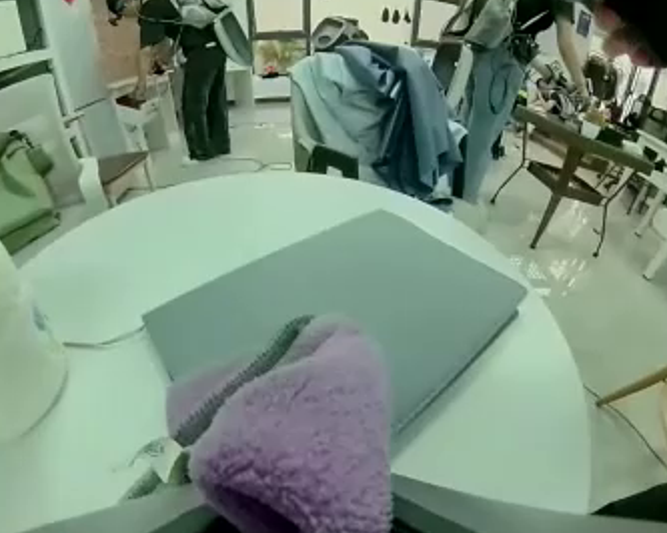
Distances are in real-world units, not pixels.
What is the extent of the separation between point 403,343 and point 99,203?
860 millimetres

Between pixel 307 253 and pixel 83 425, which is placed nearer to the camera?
pixel 83 425

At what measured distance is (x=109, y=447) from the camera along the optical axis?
0.11m

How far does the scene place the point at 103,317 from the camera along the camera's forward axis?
0.607 feet

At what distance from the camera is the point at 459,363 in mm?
151

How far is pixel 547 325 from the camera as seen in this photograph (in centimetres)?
19.7

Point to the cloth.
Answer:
(303, 449)

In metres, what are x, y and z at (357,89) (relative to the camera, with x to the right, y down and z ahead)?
(0.069, -0.474, 0.775)

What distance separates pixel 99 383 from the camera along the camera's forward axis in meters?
0.14

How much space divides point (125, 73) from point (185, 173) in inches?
72.06

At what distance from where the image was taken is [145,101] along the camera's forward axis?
197.1cm

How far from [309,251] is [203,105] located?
8.138 feet

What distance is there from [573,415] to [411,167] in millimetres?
739

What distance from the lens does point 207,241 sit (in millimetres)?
266

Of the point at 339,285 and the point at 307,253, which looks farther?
the point at 307,253

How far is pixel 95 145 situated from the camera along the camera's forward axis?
149.3 centimetres

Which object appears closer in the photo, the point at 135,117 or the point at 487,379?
the point at 487,379

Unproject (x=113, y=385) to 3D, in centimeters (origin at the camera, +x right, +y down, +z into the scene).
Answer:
(-12.9, 6.6, 14.0)
